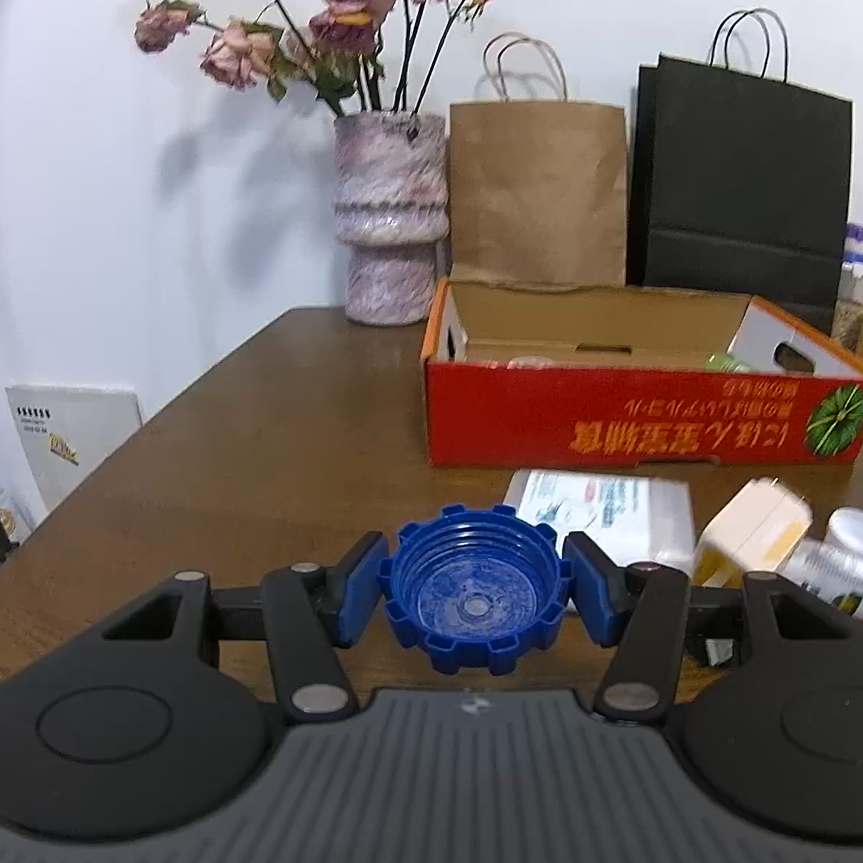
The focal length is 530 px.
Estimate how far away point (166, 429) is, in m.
0.365
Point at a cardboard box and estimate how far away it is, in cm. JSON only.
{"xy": [577, 376], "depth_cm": 29.9}
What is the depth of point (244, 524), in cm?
27.2
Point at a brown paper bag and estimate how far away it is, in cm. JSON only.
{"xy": [537, 173], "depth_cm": 55.8}
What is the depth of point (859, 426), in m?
0.322
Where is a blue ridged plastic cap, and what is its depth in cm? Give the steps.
Location: (474, 584)
Endpoints: (381, 588), (568, 590)
Span in pixels = sqrt((568 - 381)^2 + (590 - 588)^2) = 187 px
Actual span: about 4.7 cm
Distance from the camera = focal length * actual span / span in pixels = 530 * 4.7 / 187 = 13.3 cm
